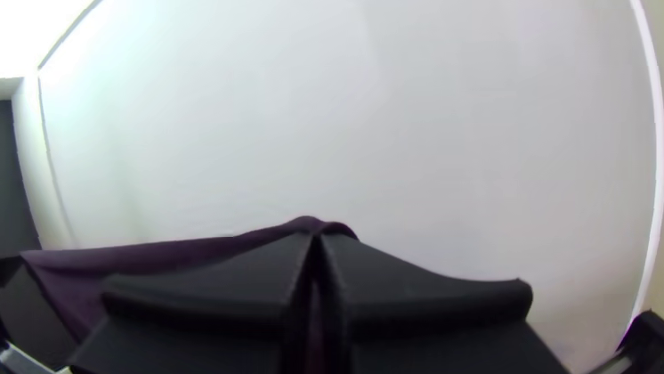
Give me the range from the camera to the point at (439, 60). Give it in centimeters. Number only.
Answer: 48.4
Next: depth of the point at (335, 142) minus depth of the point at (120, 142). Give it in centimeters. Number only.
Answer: -14.4
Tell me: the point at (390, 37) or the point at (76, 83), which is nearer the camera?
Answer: point at (390, 37)
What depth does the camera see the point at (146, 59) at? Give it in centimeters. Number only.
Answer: 62.9
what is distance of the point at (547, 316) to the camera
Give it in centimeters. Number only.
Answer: 53.7
